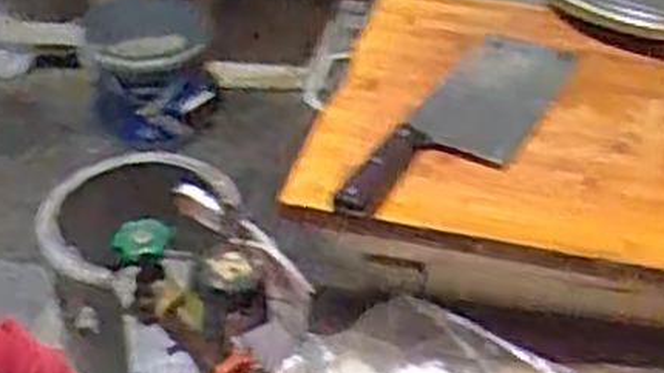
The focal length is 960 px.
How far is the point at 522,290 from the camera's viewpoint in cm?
78.9

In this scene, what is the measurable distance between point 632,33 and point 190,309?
0.499 meters

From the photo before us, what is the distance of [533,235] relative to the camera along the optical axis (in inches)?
27.79

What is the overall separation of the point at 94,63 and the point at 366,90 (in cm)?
132.5

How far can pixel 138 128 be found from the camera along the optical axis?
6.601ft

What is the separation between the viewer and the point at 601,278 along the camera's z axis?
716mm

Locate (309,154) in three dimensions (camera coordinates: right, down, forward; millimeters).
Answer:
(-17, -26, 780)

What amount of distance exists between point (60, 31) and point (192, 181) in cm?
126.6

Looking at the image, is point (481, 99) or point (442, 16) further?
point (442, 16)

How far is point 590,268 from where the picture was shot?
2.276ft

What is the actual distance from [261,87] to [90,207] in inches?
43.71

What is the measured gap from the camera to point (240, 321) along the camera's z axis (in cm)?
87.9

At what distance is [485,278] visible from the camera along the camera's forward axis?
0.792m

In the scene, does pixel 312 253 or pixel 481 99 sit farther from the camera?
pixel 312 253

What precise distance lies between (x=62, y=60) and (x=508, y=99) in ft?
4.917

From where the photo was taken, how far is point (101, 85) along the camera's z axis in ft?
6.703

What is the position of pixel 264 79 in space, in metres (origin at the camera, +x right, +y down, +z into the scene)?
(-0.146, -0.236, 2.129)

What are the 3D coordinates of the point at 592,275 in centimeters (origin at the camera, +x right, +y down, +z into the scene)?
(19.7, 6.7, 71.3)

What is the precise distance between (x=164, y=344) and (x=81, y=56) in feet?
3.949

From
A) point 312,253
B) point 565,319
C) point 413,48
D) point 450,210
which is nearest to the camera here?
point 450,210

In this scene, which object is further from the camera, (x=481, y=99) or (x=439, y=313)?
(x=481, y=99)

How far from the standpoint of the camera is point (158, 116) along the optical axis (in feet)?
6.491

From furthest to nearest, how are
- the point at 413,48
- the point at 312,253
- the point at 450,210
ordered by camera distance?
1. the point at 312,253
2. the point at 413,48
3. the point at 450,210
